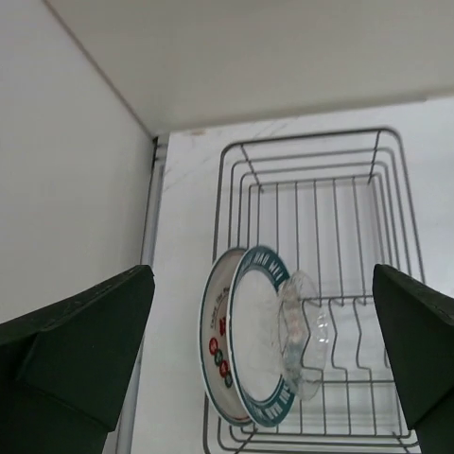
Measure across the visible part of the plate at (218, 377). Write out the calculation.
Real size ≈ 16.4 cm
Opposite edges: (220, 256), (226, 420)
Apparent size = √((226 - 220)² + (420 - 256)²) = 164 px
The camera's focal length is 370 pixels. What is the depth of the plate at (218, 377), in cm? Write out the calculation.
Distance = focal length × real size / apparent size = 370 × 16.4 / 164 = 37.0 cm
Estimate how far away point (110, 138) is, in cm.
60.2
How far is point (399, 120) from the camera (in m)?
0.630
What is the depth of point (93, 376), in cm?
10.3
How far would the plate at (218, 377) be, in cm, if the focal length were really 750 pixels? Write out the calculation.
Distance = focal length × real size / apparent size = 750 × 16.4 / 164 = 75.0 cm
